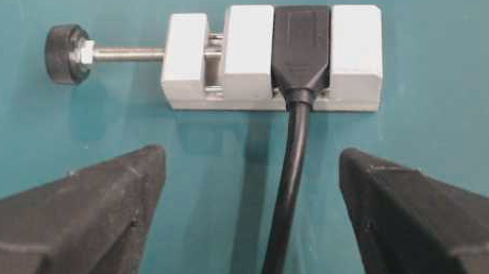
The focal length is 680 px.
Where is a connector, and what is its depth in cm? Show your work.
Position in the image: (301, 37)
Edge pixels: (272, 55), (329, 57)
Apparent span = √((329 − 272)² + (57 − 55)²) = 57 px
Actual span ≈ 1.5 cm
Depth = focal length × actual span / apparent span = 680 × 1.5 / 57 = 17.9 cm
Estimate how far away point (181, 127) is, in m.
0.204
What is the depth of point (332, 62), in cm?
18.0
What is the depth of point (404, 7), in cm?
21.7
